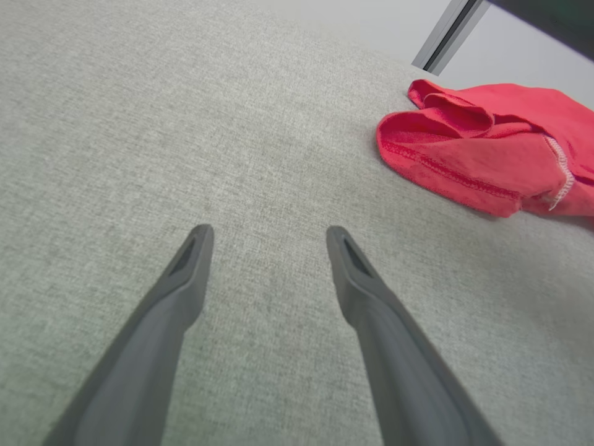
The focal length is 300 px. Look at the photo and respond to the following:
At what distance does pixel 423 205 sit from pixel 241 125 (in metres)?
0.116

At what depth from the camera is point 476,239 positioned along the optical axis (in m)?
0.181

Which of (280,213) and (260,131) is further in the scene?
(260,131)

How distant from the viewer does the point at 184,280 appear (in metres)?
0.079

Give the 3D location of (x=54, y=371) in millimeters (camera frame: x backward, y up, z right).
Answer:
(-89, -46, -75)

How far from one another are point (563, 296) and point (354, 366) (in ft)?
0.479

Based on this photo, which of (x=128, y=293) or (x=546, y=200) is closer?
(x=128, y=293)

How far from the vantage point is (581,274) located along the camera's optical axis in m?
0.198

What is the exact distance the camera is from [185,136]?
152 mm

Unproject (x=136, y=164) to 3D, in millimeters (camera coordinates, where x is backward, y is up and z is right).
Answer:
(-134, 27, -74)

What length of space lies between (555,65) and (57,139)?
86.3 cm

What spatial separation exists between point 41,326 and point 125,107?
0.362 feet

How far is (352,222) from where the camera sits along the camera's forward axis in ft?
0.515

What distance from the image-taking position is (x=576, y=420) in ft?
0.451

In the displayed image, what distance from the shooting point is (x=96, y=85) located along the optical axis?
0.503ft

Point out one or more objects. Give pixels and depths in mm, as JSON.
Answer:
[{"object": "garment", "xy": [479, 148], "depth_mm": 188}]

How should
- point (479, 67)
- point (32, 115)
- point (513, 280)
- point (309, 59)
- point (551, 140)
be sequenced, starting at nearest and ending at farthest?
1. point (32, 115)
2. point (513, 280)
3. point (551, 140)
4. point (309, 59)
5. point (479, 67)

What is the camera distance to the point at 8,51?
0.492 ft
